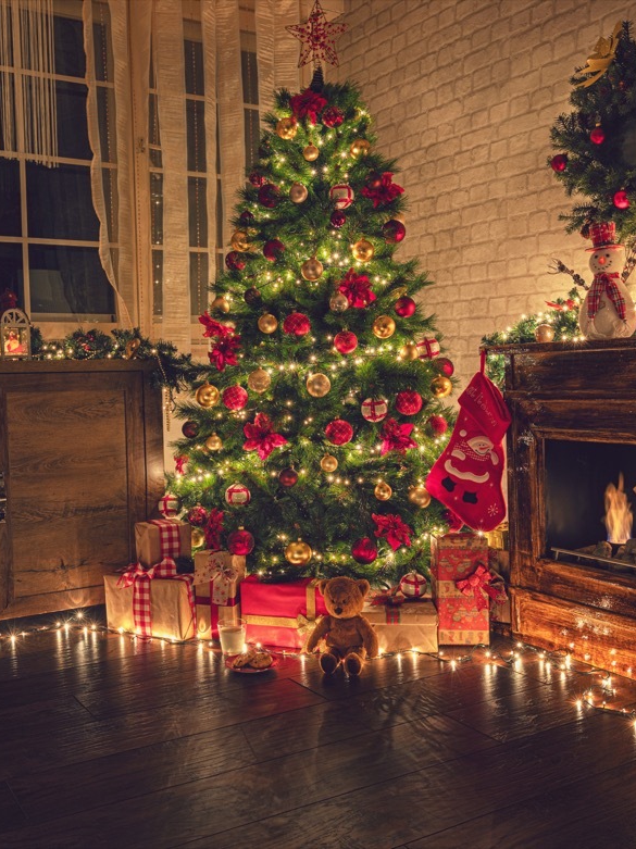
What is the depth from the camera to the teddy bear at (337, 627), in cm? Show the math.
Edges: (350, 577), (350, 676)
Actual size parallel to the image plane ≈ 32.1 cm
Size in pixels = 676 - 577 = 99 px
Focal length ≈ 790 px
Distance = focal length × actual size / size in pixels = 790 × 32.1 / 99 = 256.2 cm
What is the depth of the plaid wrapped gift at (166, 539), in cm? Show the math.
Edges: (135, 541), (191, 541)
Actual size parallel to the image plane ≈ 22.1 cm
Size in pixels = 191 - 135 = 56 px
Distance = focal length × actual size / size in pixels = 790 × 22.1 / 56 = 311.8 cm
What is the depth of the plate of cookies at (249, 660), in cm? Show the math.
Edges: (224, 661), (273, 661)
Actual size parallel to the image plane ≈ 16.0 cm
Size in pixels = 273 - 224 = 49 px
Distance = focal length × actual size / size in pixels = 790 × 16.0 / 49 = 258.0 cm
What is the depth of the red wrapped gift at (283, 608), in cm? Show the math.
Edges: (240, 612), (328, 612)
Actual size parallel to the image plane ≈ 30.7 cm
Size in pixels = 328 - 240 = 88 px
Distance = focal length × actual size / size in pixels = 790 × 30.7 / 88 = 275.6 cm
